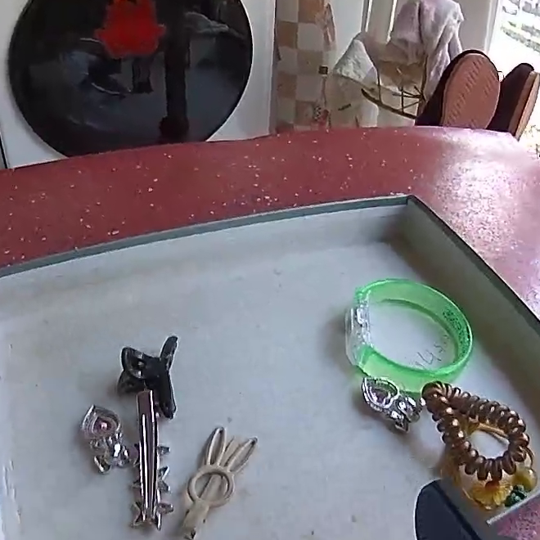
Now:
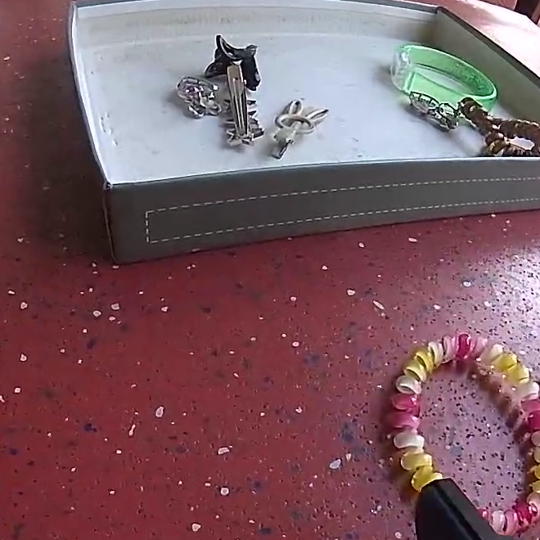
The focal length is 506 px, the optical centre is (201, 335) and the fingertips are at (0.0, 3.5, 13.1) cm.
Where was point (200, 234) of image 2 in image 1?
out of view
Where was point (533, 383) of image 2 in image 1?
out of view
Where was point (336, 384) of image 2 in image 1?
out of view
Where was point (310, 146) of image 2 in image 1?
[229, 515]
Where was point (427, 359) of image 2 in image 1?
out of view
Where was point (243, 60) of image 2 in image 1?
[155, 379]
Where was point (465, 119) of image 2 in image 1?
[426, 411]
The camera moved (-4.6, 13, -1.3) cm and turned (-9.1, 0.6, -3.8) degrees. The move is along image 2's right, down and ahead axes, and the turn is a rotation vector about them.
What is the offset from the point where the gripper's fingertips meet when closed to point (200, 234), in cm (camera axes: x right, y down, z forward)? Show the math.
In image 1: out of view, so can't triangulate
Estimated depth ≈ 17.7 cm
Right of the camera = (x - centre x) × depth / focal length = (200 - 201) × 17.7 / 506 = 0.0 cm
Down from the camera = (y - centre y) × depth / focal length = (234 - 335) × 17.7 / 506 = -3.5 cm
Offset = (right, down, depth) - fingertips = (0.0, -3.5, 17.7) - (0.0, 3.5, 13.1) = (0.0, -7.0, 4.6) cm
Between the fingers? no
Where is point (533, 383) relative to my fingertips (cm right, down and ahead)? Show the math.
In image 1: out of view, so can't triangulate
Estimated depth ≈ 14.7 cm
Right of the camera ≈ 11.5 cm
Down from the camera ≈ 1.7 cm
Offset = (right, down, depth) - fingertips = (11.5, 1.7, 14.7) - (0.0, 3.5, 13.1) = (11.5, -1.8, 1.6) cm
Between the fingers? no
